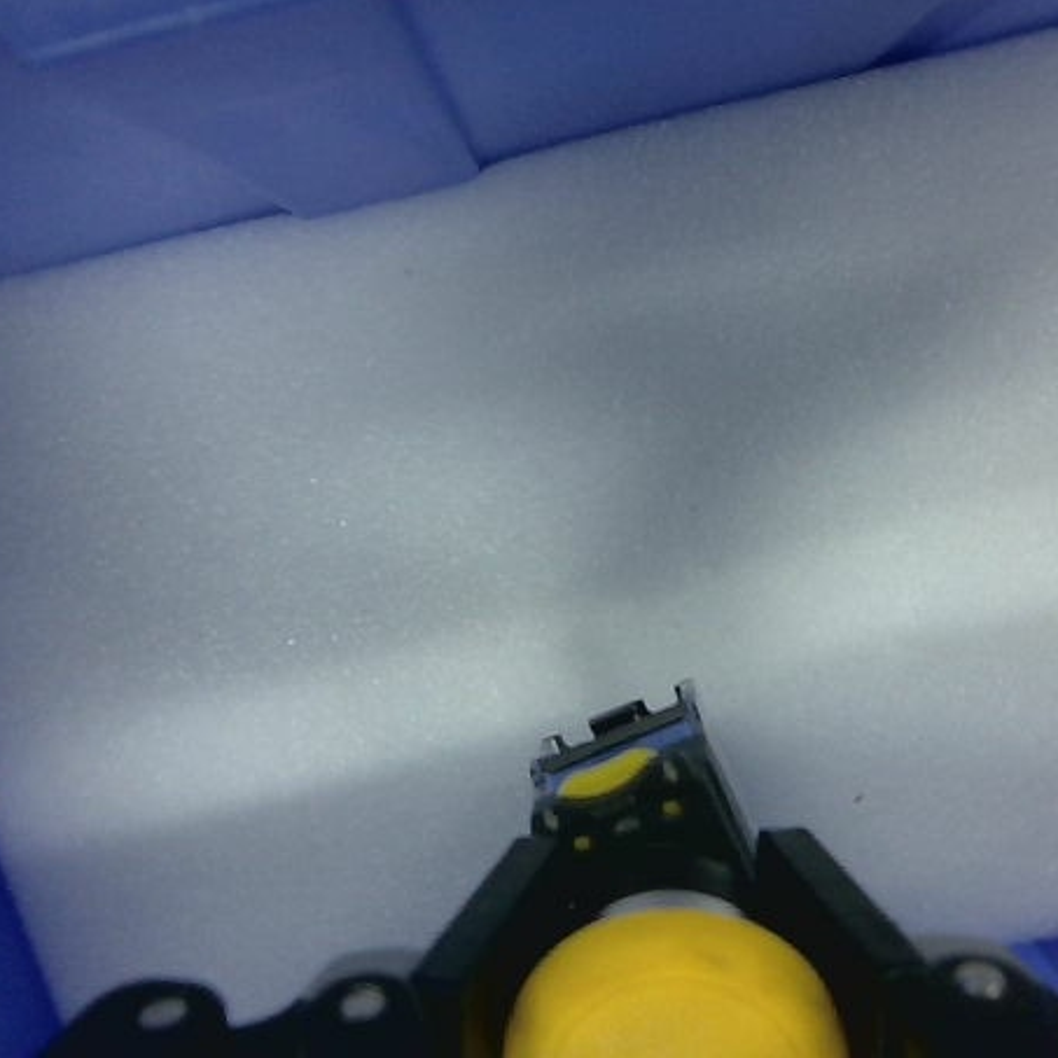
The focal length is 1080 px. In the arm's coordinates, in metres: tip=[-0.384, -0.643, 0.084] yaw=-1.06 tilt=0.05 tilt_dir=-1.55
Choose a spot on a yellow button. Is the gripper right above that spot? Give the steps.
Yellow button: pixel (657, 982)
Spot straight below the gripper: (627, 762)
Offset right in the image ≈ -0.005 m (measured in the arm's xy plane; from this camera angle, the point appears right of the landing spot)
Offset up in the image ≈ 0.013 m (measured in the arm's xy plane; from this camera angle, the point appears below the landing spot)
Image right, in the arm's axes = (cos(yaw), sin(yaw)) = (cos(-1.06), sin(-1.06)) = (0.489, -0.872)
Image up, in the arm's axes = (-sin(yaw), cos(yaw)) = (0.872, 0.489)
Move = offset right · image right + offset up · image up = -0.005 · (0.489, -0.872) + 0.013 · (0.872, 0.489) = (0.009, 0.011) m
Target = tip + move = (-0.384, -0.643) + (0.009, 0.011) = (-0.375, -0.632) m
Distance to move = √(0.009² + 0.011²) = 0.014 m
Lined up (within 0.02 m)? 0.014 < 0.02, so yes
